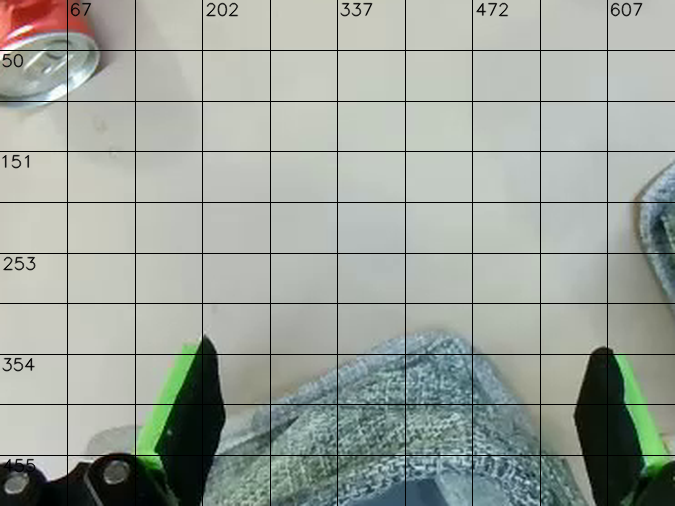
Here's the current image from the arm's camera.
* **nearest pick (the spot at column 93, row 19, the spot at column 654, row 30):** spot at column 654, row 30
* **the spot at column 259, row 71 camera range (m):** 0.254
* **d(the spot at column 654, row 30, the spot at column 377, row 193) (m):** 0.127
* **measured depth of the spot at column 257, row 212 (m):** 0.253
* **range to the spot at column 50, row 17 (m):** 0.230
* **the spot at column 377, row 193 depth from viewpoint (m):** 0.245
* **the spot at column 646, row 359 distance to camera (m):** 0.226
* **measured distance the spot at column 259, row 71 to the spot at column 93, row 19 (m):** 0.086
